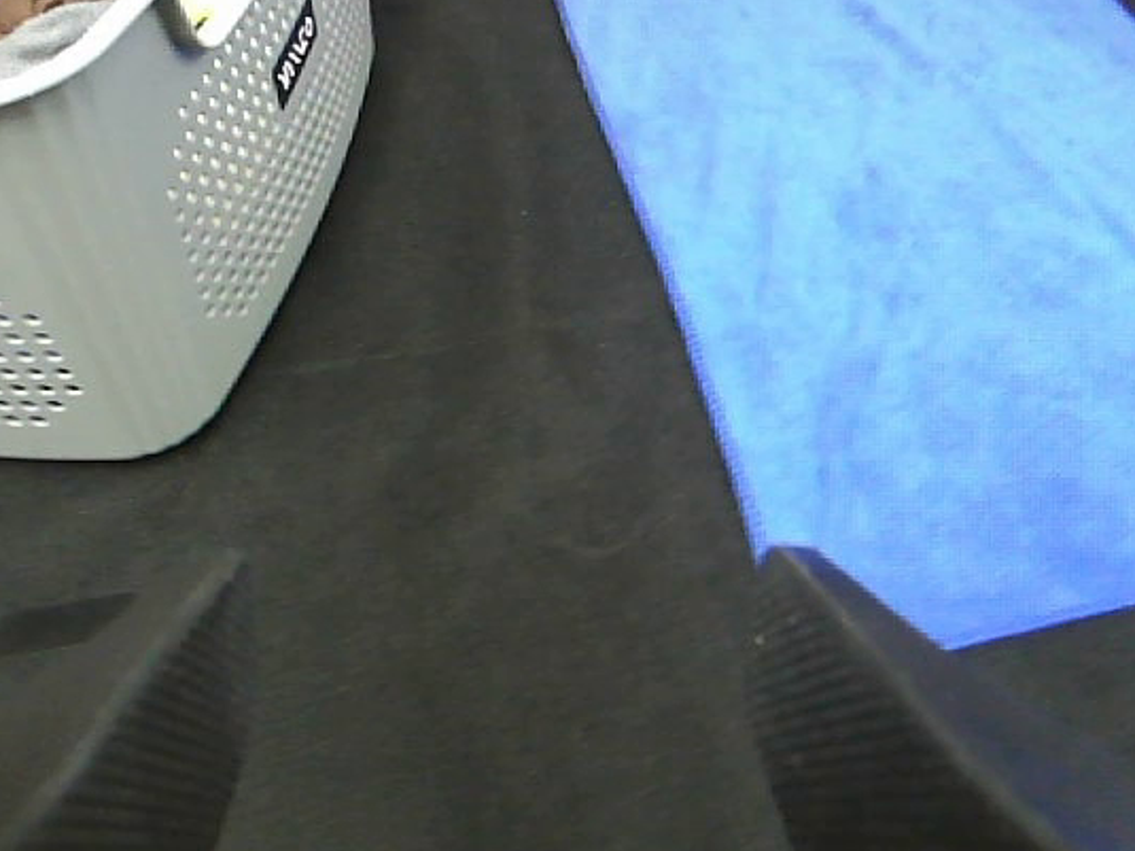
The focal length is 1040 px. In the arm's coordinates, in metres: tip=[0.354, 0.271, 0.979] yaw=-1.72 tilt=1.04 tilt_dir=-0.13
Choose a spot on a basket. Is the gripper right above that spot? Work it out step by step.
Basket: at (102, 204)
Going straight down, the gripper lands: below the image
Gap right in the image ≈ -0.129 m
Gap up in the image ≈ 0.200 m
Image right, in the arm's axes = (cos(yaw), sin(yaw)) = (cos(-1.72), sin(-1.72)) = (-0.149, -0.989)
Image up, in the arm's axes = (-sin(yaw), cos(yaw)) = (0.989, -0.149)
Move = gap right × image right + gap up × image up = -0.129 × (-0.149, -0.989) + 0.200 × (0.989, -0.149) = (0.217, 0.098) m
New position = tip + move = (0.354, 0.271) + (0.217, 0.098) = (0.571, 0.369) m
Distance to move = √(0.217² + 0.098²) = 0.238 m
Lined up (within 0.02 m)? 0.238 ≥ 0.02, so no
